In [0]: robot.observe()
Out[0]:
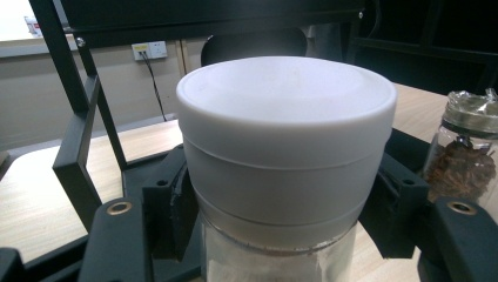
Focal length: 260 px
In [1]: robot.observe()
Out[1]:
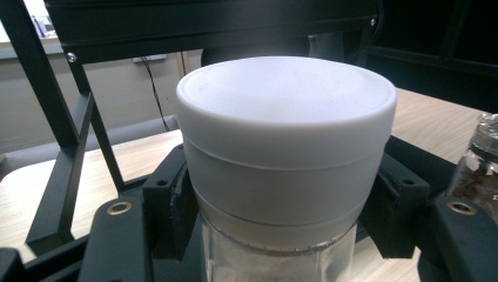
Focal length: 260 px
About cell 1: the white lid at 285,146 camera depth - 2.0 inches.
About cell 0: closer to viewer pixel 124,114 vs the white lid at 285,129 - The white lid at 285,129.
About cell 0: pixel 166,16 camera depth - 12.7 inches.
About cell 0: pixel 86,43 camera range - 11.4 inches.
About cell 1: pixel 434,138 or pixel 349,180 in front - Pixel 349,180.
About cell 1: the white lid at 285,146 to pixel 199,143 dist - 0.8 inches.
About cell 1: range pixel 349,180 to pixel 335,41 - 69.6 inches.
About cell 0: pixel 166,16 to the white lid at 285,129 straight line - 13.1 inches.
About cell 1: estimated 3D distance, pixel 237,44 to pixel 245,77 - 11.3 inches.
